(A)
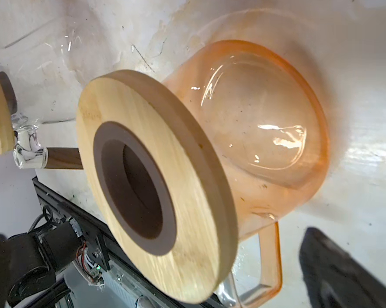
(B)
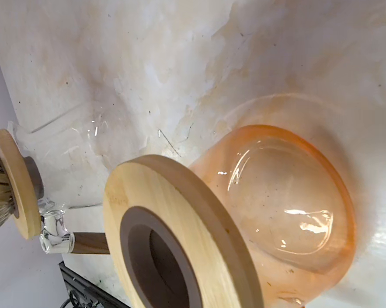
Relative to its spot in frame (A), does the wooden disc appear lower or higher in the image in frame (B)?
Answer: lower
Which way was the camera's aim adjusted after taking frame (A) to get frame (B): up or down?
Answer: up
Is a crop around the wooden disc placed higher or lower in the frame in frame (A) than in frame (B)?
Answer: higher
